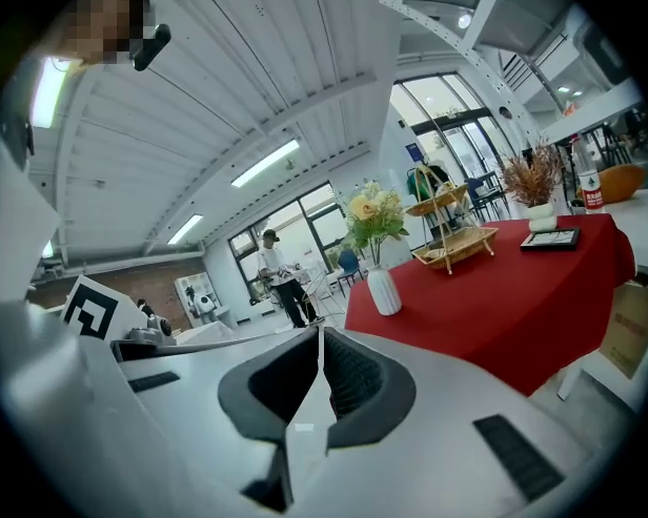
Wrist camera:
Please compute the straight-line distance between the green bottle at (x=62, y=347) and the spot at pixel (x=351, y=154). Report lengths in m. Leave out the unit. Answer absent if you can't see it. absent
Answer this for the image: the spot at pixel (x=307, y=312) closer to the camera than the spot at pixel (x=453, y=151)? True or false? true
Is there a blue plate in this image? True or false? false
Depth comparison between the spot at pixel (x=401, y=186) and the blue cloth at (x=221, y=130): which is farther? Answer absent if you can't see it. absent
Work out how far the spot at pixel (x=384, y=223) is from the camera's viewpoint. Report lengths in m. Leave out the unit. 0.31
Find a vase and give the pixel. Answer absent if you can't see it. (x=384, y=291)
